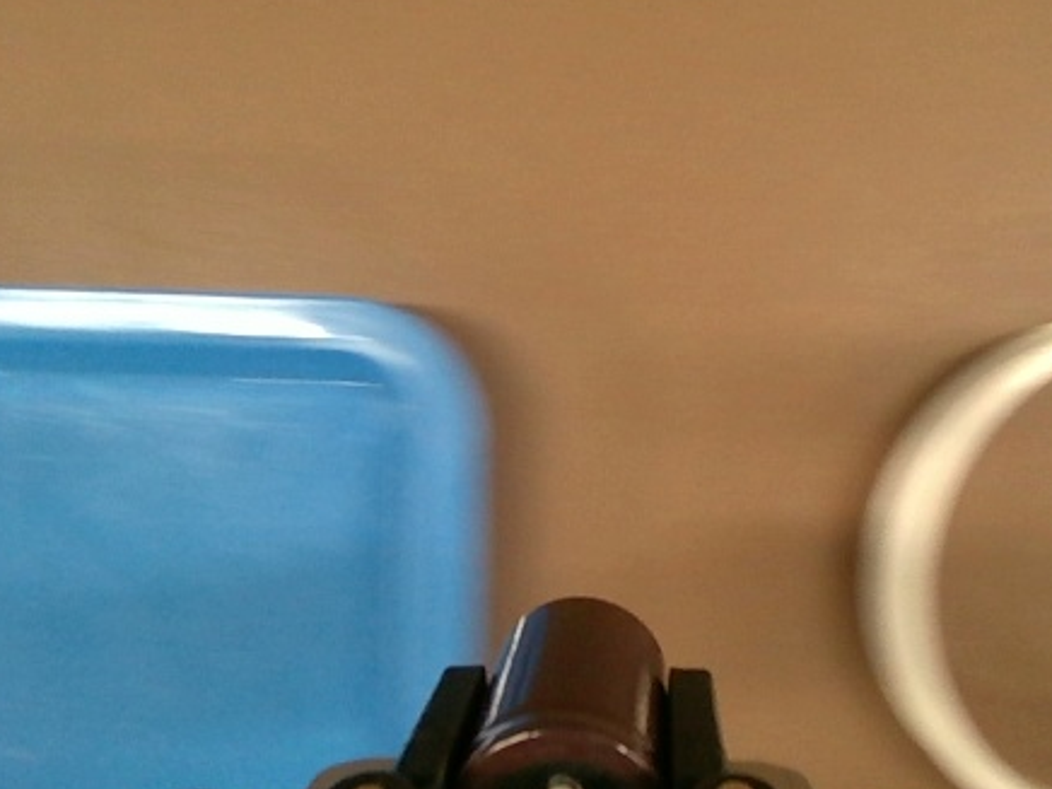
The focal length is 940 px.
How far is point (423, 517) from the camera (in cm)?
26.8
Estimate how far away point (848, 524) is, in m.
0.288
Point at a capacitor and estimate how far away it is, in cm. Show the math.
Pixel: (563, 744)
Edge pixels: (462, 762), (669, 762)
Apparent span = 669 − 462 = 207 px
Real span ≈ 2.8 cm
Distance = focal length × real span ÷ apparent span = 940 × 2.8 ÷ 207 = 12.7 cm
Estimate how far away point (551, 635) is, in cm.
14.8
